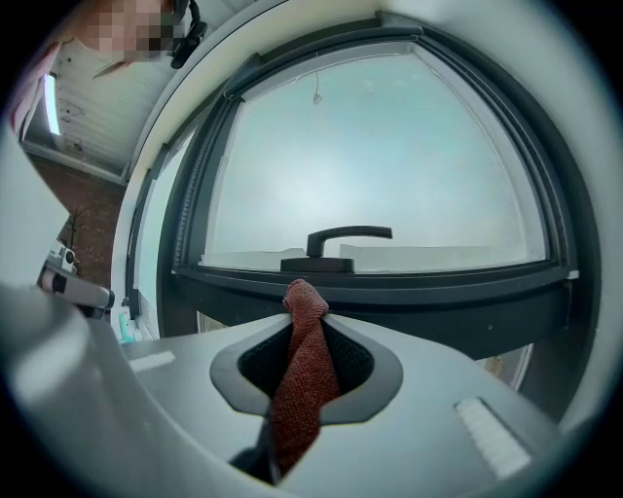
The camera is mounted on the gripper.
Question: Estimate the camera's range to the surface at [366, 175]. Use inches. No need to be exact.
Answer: Somewhere near 10 in.

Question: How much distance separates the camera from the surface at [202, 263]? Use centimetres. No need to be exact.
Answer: Roughly 40 cm from the viewpoint.

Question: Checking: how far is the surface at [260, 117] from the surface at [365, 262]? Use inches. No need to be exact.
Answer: The distance is about 24 in.

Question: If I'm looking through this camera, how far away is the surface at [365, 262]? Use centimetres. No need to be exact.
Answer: It's about 23 cm away.

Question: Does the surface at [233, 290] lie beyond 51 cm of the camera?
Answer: no

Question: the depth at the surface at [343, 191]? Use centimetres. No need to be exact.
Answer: Somewhere near 26 cm.

